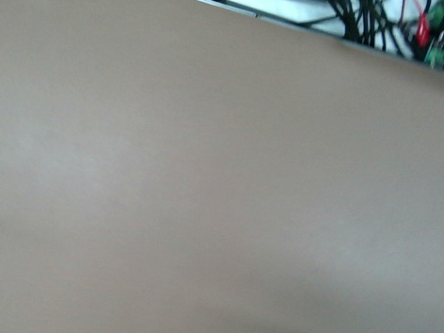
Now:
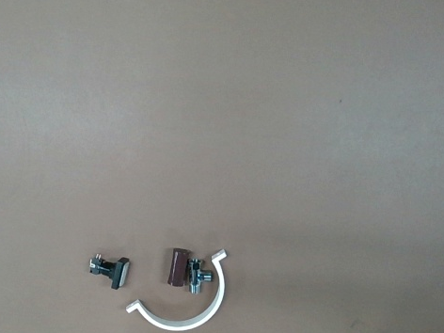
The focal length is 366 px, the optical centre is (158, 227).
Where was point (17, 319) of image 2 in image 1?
out of view
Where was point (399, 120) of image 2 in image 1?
[378, 308]
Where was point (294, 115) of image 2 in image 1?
[261, 274]
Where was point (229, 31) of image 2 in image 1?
[206, 168]
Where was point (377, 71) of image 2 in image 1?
[362, 249]
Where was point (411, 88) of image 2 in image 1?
[397, 277]
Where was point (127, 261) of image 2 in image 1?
out of view
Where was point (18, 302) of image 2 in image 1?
out of view
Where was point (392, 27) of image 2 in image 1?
[385, 207]
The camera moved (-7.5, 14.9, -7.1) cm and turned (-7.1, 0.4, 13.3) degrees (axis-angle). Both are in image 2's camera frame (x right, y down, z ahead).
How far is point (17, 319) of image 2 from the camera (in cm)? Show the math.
In image 1: out of view, so can't triangulate
Depth by eye ≈ 66.7 cm
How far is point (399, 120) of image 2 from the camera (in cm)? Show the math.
In image 1: (378, 308)
Lens distortion: small
Corrected for the turn = (378, 308) rotated by (7.1, -0.4, -13.3) degrees = (380, 210)
Parallax in y = 210 - 120 = 90 px
Pixels from centre = 210 - 227 = -17 px
Depth = (focal length · move down - pixels from centre · move ahead) / parallax = (366 · 14.9 - (-17) · (-7.1)) / 90 = (5453.4 - 120.7) / 90 = 5332.7 / 90 = 59.3 cm
